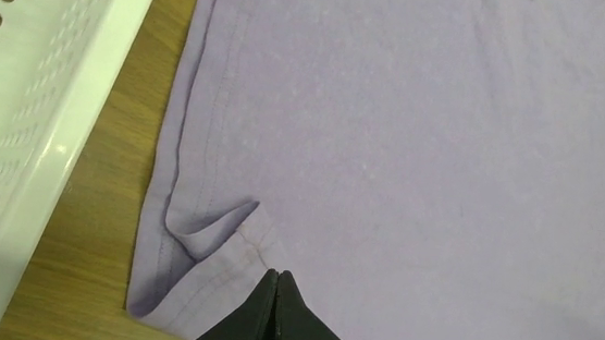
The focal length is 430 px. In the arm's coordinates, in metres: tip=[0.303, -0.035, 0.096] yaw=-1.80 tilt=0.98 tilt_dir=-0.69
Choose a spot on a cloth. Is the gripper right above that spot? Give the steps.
Cloth: pixel (403, 133)
Where the gripper would land: (198, 260)
Gap right in the picture: about 0.147 m
Gap up in the picture: about 0.077 m
Picture right, in the arm's axes = (cos(yaw), sin(yaw)) = (cos(-1.80), sin(-1.80)) = (-0.227, -0.974)
Picture up, in the arm's axes = (-sin(yaw), cos(yaw)) = (0.974, -0.227)
Move = gap right * picture right + gap up * picture up = 0.147 * (-0.227, -0.974) + 0.077 * (0.974, -0.227) = (0.042, -0.161) m
New position = tip + move = (0.303, -0.035) + (0.042, -0.161) = (0.345, -0.196) m
Distance to move = sqrt(0.042^2 + (-0.161)^2) = 0.166 m
Lined up (within 0.02 m)? 0.166 >= 0.02, so no
